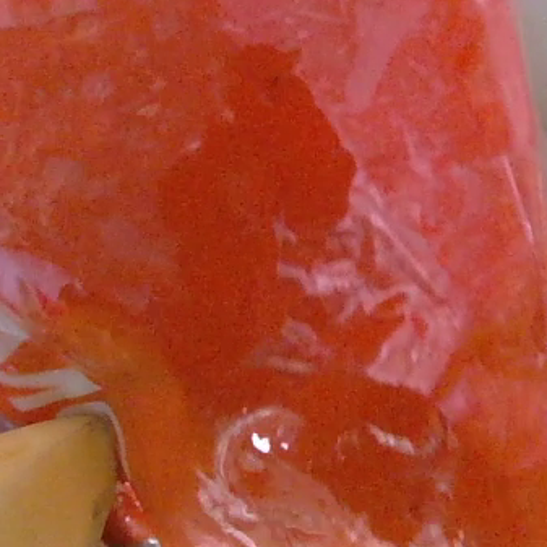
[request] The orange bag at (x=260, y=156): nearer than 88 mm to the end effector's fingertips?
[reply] Yes
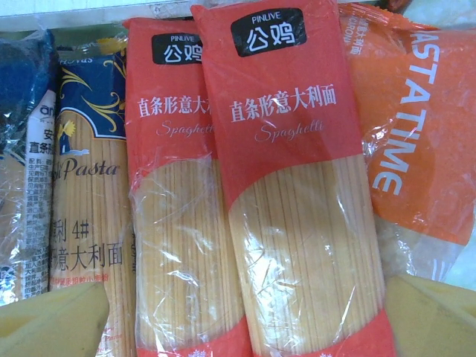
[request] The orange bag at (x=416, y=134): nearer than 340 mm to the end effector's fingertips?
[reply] Yes
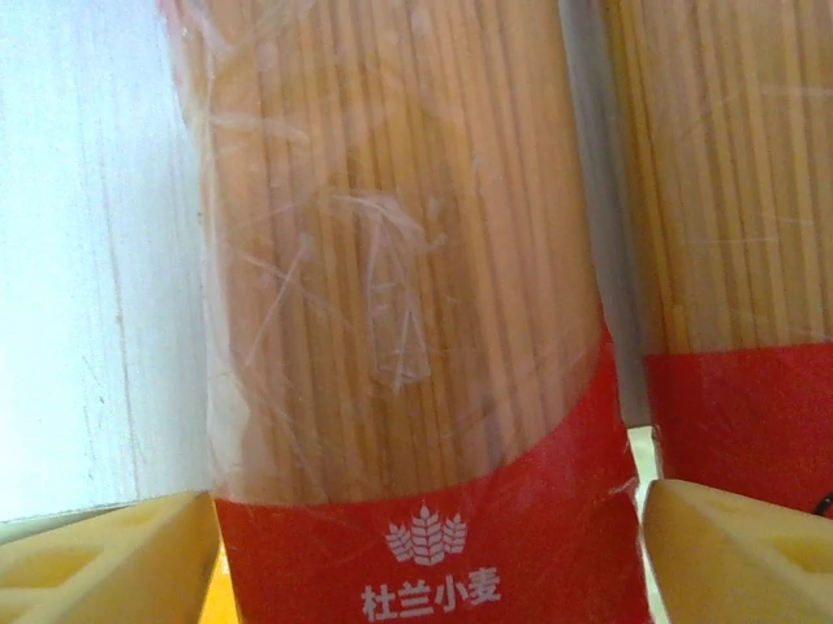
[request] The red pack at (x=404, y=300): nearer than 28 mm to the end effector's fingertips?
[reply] No
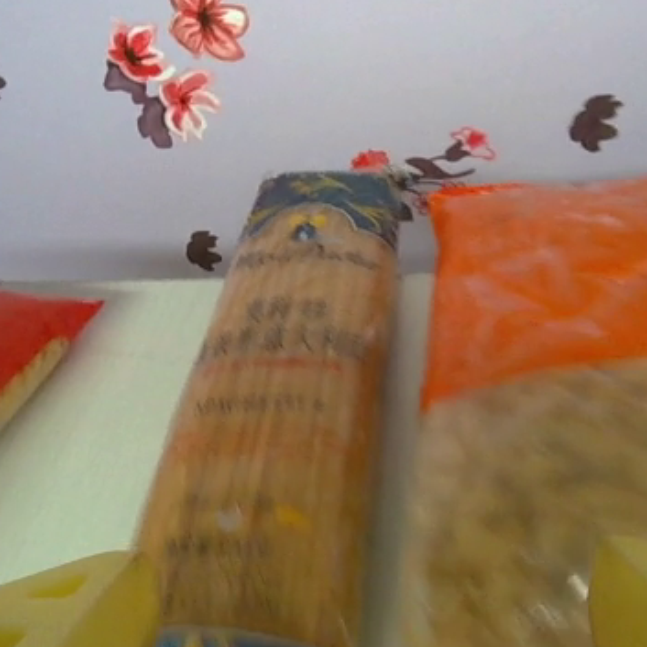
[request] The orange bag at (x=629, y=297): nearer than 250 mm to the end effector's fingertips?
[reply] Yes
